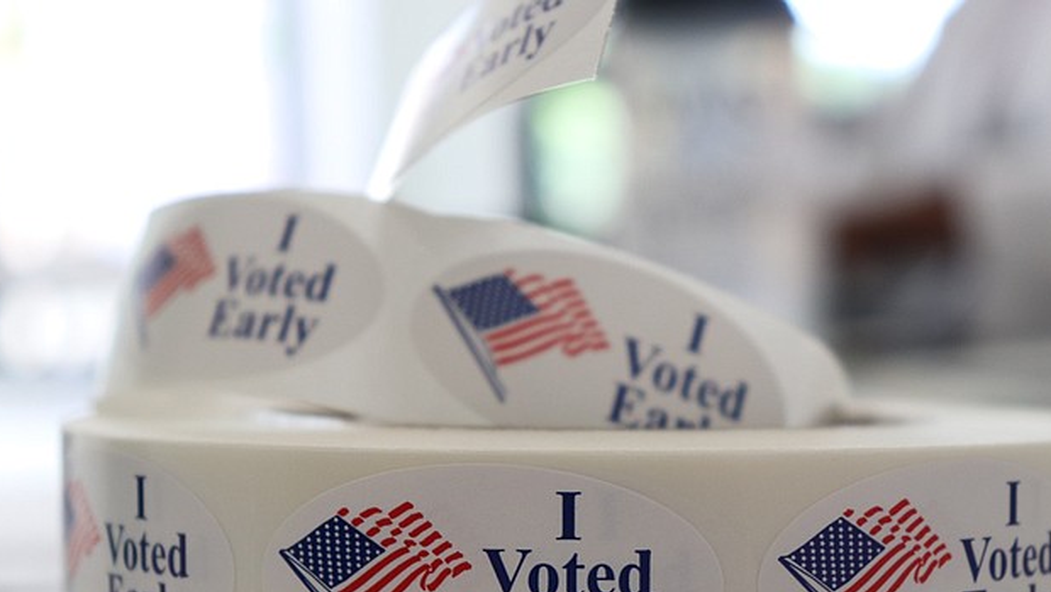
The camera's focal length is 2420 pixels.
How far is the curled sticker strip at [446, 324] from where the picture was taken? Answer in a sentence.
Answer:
Its depth is about 31.1 centimeters.
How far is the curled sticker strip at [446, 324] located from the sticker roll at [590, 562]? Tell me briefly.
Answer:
Approximately 5.3 centimeters.
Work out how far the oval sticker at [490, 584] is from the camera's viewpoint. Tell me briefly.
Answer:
27.0 centimeters.
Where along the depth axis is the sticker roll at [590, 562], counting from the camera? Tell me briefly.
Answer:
Estimated at 27.0 centimeters.
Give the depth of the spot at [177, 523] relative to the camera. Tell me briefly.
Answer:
Roughly 28.6 centimeters.
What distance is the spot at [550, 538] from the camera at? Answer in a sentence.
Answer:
Its depth is about 26.9 centimeters.
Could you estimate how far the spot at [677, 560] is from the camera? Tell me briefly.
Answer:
Roughly 27.0 centimeters from the viewpoint.
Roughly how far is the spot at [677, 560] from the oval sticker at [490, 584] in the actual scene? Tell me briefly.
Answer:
Close to 2.1 centimeters.
